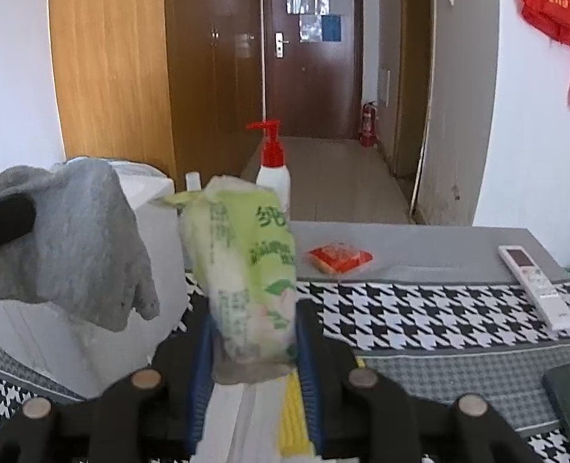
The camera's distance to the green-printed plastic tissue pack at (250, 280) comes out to 0.12 meters.
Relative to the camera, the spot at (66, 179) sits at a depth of 0.15 meters.
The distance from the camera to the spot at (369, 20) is 3.27 meters.
